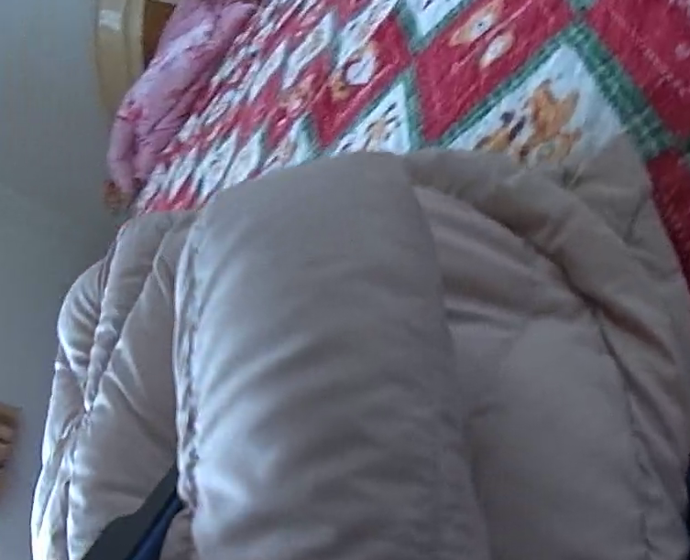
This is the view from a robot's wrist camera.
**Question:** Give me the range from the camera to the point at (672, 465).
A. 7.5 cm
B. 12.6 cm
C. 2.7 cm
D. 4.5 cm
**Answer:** A

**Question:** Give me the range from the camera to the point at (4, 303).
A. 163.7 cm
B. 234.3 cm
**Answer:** A

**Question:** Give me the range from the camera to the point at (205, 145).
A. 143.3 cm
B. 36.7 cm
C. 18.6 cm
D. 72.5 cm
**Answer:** D

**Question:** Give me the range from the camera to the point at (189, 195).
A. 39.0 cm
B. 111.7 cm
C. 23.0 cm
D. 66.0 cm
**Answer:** D

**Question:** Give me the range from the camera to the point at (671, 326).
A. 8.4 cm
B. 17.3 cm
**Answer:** A

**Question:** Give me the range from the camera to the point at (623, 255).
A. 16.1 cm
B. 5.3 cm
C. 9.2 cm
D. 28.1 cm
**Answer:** C

